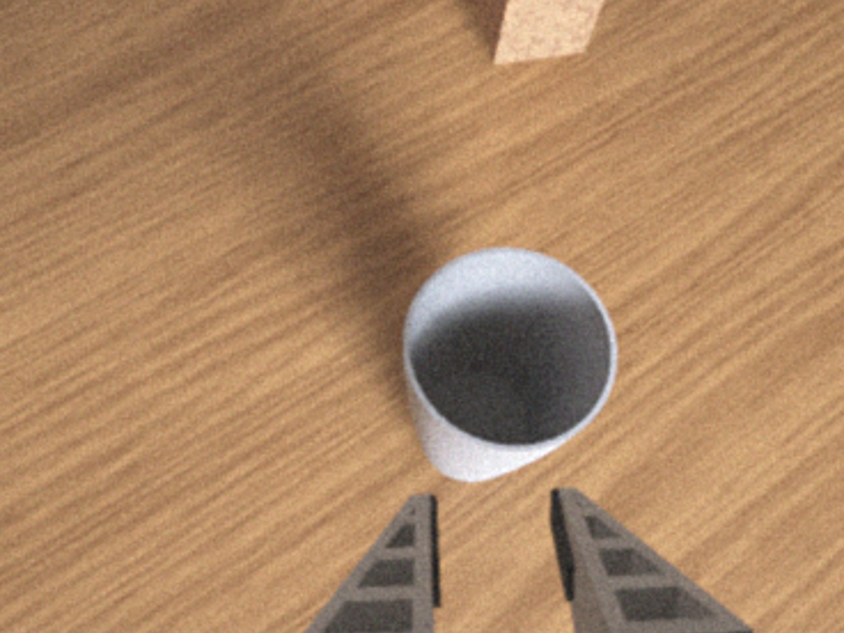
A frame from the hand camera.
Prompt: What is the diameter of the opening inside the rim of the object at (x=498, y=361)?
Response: 4.8 centimeters

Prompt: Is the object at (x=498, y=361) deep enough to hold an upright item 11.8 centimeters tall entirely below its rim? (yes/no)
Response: no

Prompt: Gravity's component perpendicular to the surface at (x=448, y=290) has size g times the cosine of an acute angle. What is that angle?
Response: 86 degrees

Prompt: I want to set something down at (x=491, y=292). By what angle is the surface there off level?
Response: 85 degrees

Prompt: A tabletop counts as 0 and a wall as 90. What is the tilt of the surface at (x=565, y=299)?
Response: 86 degrees

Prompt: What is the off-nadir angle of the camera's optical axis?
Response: 22 degrees

